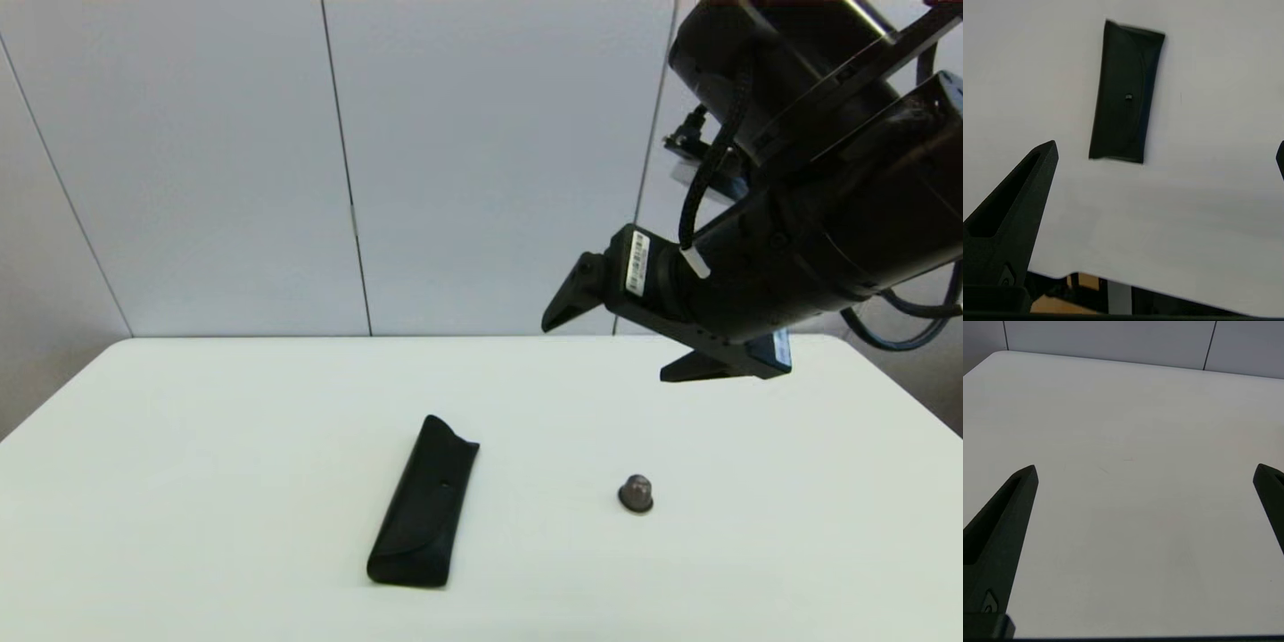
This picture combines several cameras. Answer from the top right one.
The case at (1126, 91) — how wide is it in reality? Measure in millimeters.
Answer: 67 mm
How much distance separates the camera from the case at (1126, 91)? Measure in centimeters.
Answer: 35.1 cm
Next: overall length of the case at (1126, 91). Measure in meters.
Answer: 0.166 m
